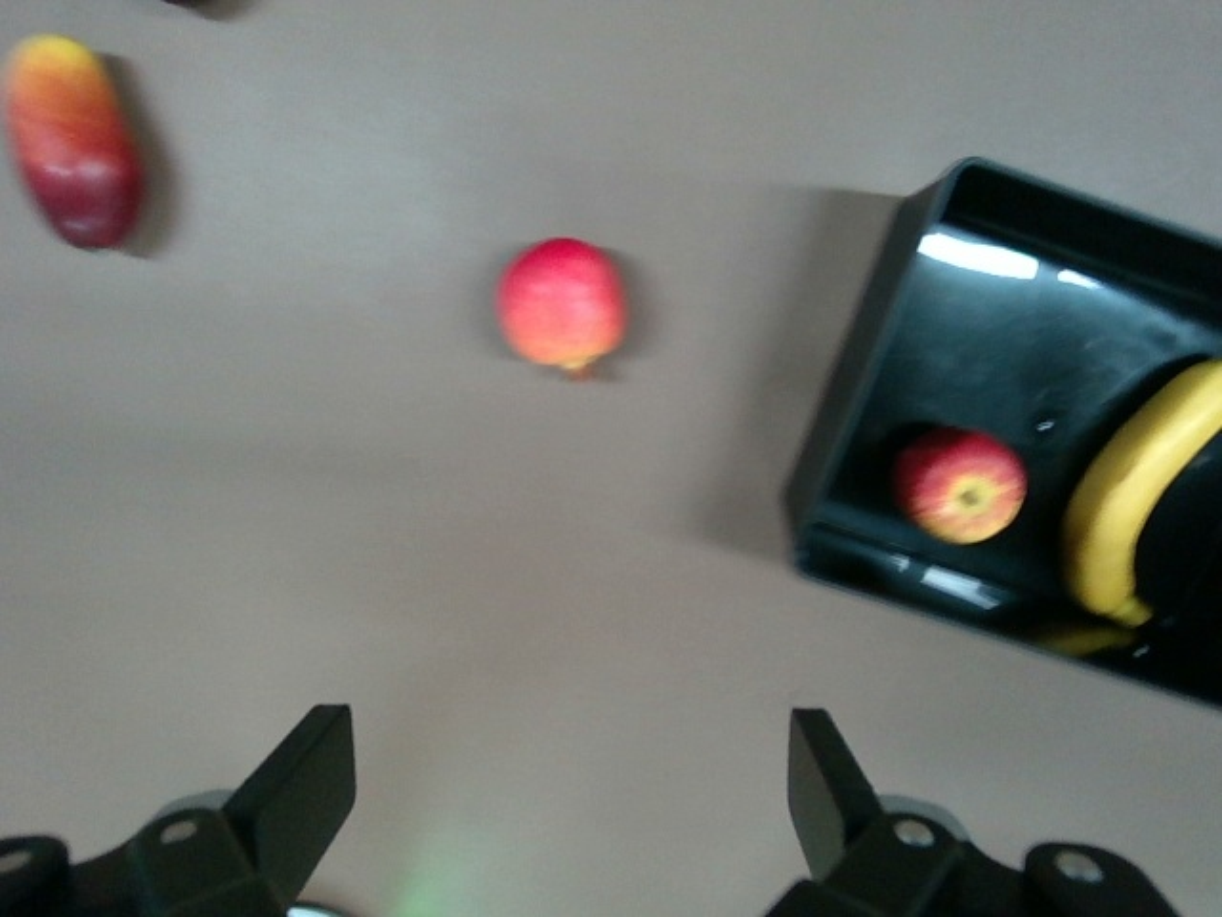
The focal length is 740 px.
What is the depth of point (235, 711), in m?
0.595
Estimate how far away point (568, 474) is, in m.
0.528
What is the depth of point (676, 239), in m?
0.482
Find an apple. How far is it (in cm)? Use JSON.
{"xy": [965, 484], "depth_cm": 44.5}
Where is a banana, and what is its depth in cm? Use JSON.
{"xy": [1137, 497], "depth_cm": 46.8}
